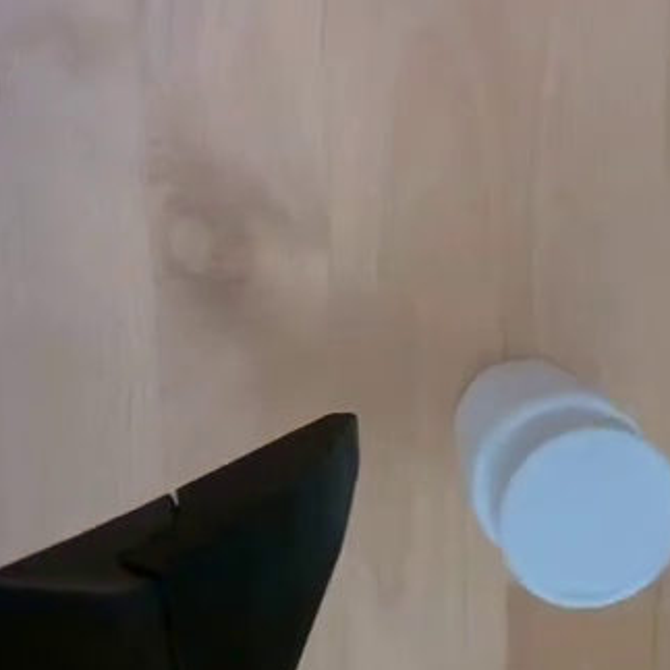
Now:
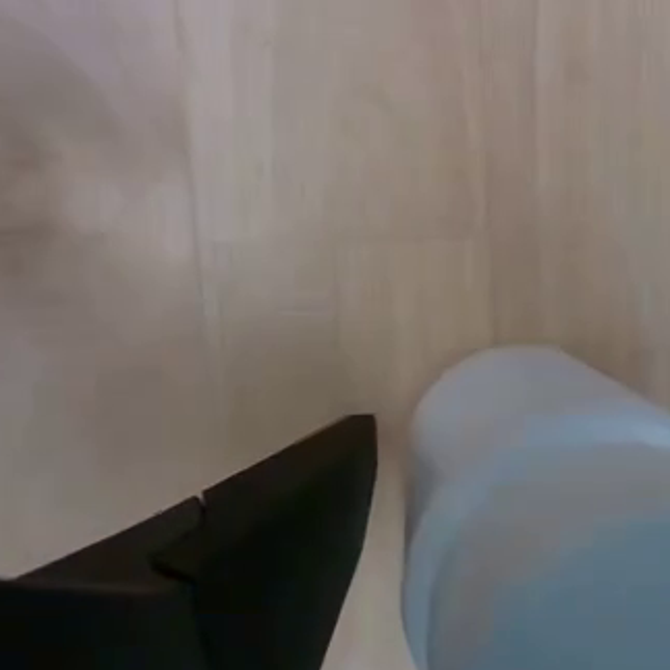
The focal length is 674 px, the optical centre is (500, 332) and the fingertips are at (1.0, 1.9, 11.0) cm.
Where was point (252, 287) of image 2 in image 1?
[363, 322]
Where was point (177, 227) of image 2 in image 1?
[320, 281]
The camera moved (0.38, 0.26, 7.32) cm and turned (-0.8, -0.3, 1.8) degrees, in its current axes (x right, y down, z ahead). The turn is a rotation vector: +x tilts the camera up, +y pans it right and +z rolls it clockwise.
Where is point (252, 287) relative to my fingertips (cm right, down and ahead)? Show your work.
Match in image 1: (363, 322)
Lens distortion: small
With the camera's turn undone = (363, 322) rotated by (0.8, 0.3, -1.8) degrees = (366, 317)
Shift in x = 366 - 252 = 114 px
Pixels from centre = 366 - 500 = -134 px
Depth = (focal length * move right - pixels from centre * move ahead) / shift = (674 * 0.38 - (-134) * 7.32) / 114 = (256.12 - (-980.88)) / 114 = 1237 / 114 = 10.9 cm
Right of the camera = (x - centre x) * depth / focal length = (252 - 500) * 10.9 / 674 = -4.0 cm
Down from the camera = (y - centre y) * depth / focal length = (287 - 332) * 10.9 / 674 = -0.7 cm
From the fingertips = (right, down, depth) - fingertips = (-4.0, -0.7, 10.9) - (1.0, 1.9, 11.0) = (-5.0, -2.6, -0.1) cm
Between the fingers? no
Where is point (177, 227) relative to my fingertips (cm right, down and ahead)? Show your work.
Match in image 1: (320, 281)
Lens distortion: small
With the camera's turn undone = (320, 281) rotated by (0.8, 0.3, -1.8) degrees = (322, 277)
Shift in x = 322 - 177 = 145 px
Pixels from centre = 322 - 500 = -178 px
Depth = (focal length * move right - pixels from centre * move ahead) / shift = (674 * 0.38 - (-178) * 7.32) / 145 = (256.12 - (-1302.96)) / 145 = 1559.08 / 145 = 10.8 cm
Right of the camera = (x - centre x) * depth / focal length = (177 - 500) * 10.8 / 674 = -5.2 cm
Down from the camera = (y - centre y) * depth / focal length = (227 - 332) * 10.8 / 674 = -1.7 cm
From the fingertips = (right, down, depth) - fingertips = (-5.2, -1.7, 10.8) - (1.0, 1.9, 11.0) = (-6.2, -3.6, -0.2) cm
Between the fingers? no
